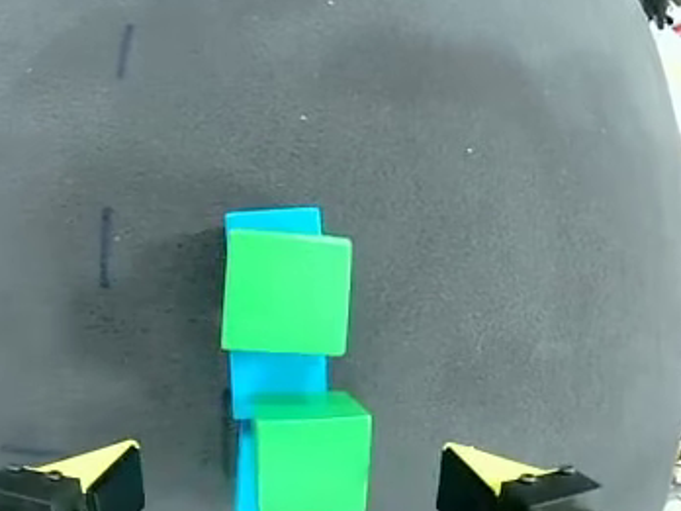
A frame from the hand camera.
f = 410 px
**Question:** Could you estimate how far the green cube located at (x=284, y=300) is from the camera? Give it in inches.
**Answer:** Close to 3.9 in.

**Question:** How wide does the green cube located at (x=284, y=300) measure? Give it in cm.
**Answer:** It's about 3.0 cm across.

